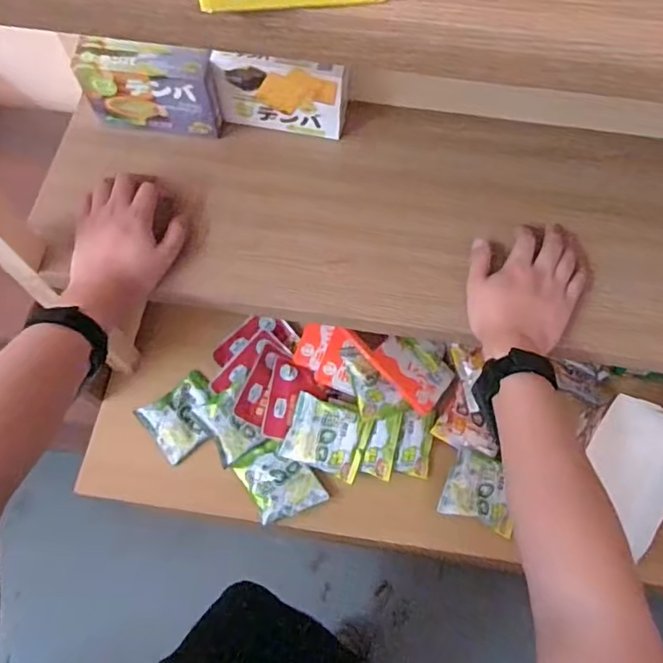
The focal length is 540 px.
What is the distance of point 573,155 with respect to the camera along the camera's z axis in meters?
0.647

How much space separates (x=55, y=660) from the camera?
1085 millimetres

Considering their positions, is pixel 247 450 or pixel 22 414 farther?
pixel 247 450

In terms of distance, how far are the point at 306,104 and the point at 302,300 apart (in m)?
0.225

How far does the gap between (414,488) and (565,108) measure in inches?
22.47

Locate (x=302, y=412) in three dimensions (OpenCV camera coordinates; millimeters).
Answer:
(-44, 125, 837)

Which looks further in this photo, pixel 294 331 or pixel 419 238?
pixel 294 331

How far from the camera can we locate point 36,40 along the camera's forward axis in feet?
2.534

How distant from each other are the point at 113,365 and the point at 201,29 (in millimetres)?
694

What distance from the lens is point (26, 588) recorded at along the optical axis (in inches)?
42.69

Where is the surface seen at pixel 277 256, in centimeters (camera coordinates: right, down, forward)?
(-6.0, -8.4, 60.8)

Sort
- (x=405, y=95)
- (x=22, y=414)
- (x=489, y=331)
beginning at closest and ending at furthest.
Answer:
(x=22, y=414)
(x=489, y=331)
(x=405, y=95)

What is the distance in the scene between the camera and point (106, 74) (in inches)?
23.23

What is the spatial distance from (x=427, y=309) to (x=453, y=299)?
0.029 meters

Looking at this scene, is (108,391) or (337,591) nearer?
(108,391)

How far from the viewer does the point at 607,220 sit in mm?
620

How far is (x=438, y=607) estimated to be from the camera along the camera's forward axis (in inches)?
55.43

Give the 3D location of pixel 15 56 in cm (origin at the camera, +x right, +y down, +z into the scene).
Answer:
(-44.1, -38.4, 76.0)

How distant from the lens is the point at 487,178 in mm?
644

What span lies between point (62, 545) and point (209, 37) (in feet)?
3.711

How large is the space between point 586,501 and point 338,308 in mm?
308

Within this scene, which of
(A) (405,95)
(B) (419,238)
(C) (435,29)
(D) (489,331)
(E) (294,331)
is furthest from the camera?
(E) (294,331)

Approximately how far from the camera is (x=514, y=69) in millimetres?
270
